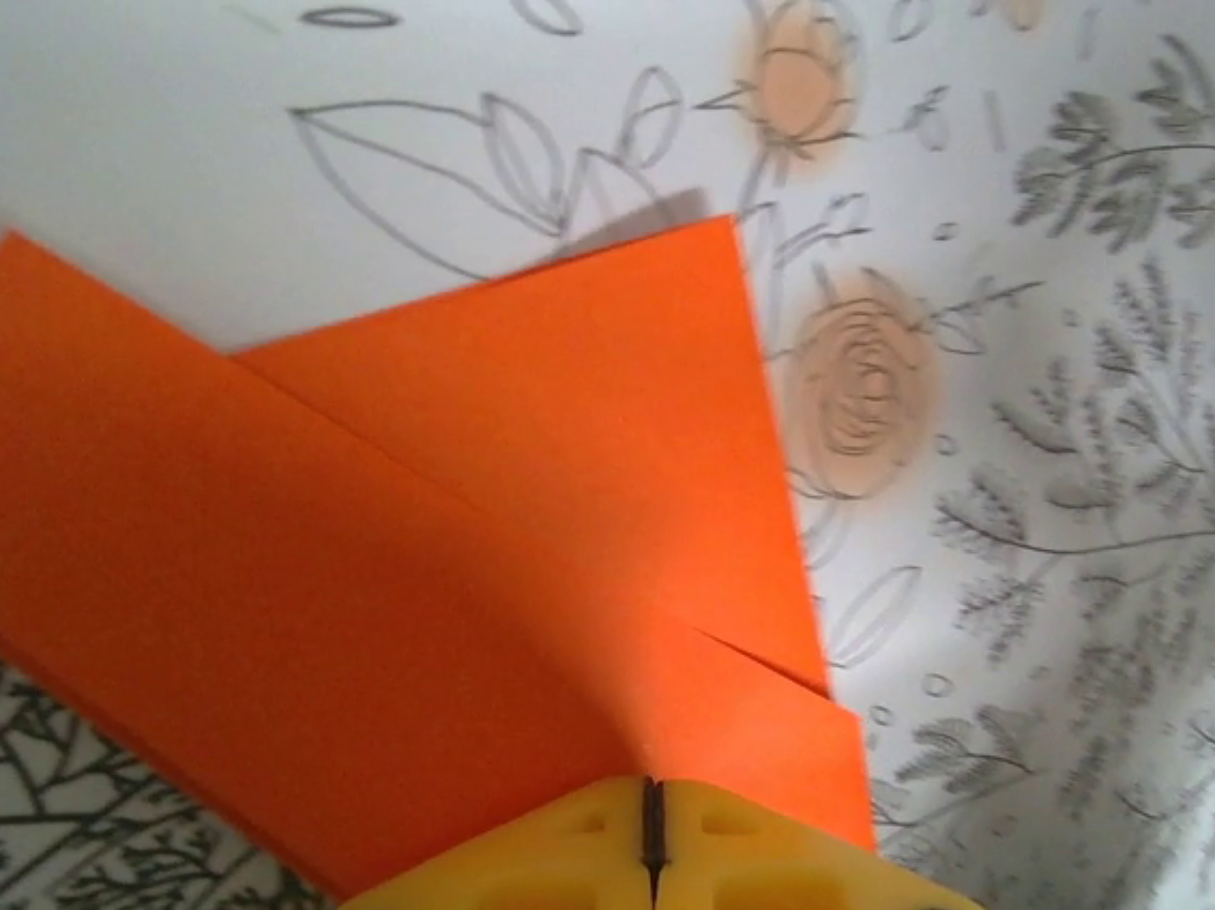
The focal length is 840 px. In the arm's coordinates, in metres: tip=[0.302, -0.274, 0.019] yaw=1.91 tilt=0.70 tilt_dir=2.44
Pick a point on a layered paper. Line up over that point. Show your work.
Layered paper: at (438, 559)
Where the gripper would land: (632, 809)
Offset right in the image: about -0.023 m
Offset up in the image: about 0.032 m
Image right, in the arm's axes = (cos(yaw), sin(yaw)) = (cos(1.91), sin(1.91)) = (-0.333, 0.943)
Image up, in the arm's axes = (-sin(yaw), cos(yaw)) = (-0.943, -0.333)
Move = offset right * image right + offset up * image up = -0.023 * (-0.333, 0.943) + 0.032 * (-0.943, -0.333) = (-0.023, -0.032) m
Target = tip + move = (0.302, -0.274) + (-0.023, -0.032) = (0.279, -0.306) m
Distance to move = sqrt((-0.023)^2 + (-0.032)^2) = 0.039 m
Lined up already (within 0.02 m)? 0.039 >= 0.02, so no
